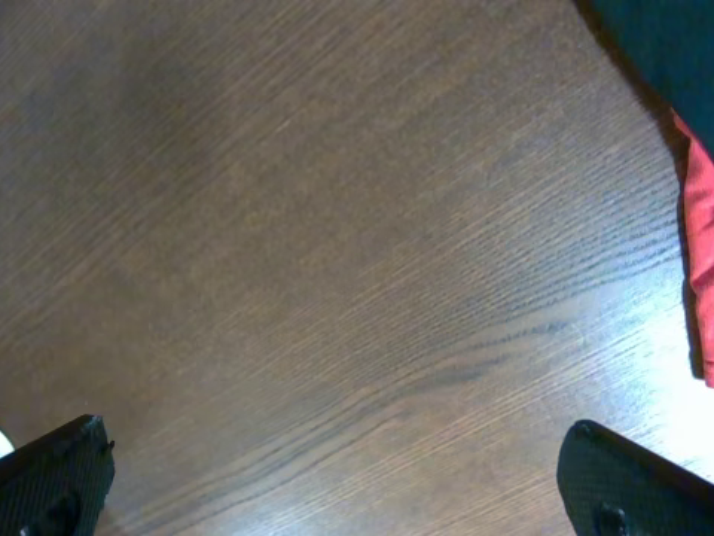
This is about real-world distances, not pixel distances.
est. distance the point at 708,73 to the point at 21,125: 35 cm.
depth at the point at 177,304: 28 cm.
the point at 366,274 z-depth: 26 cm.
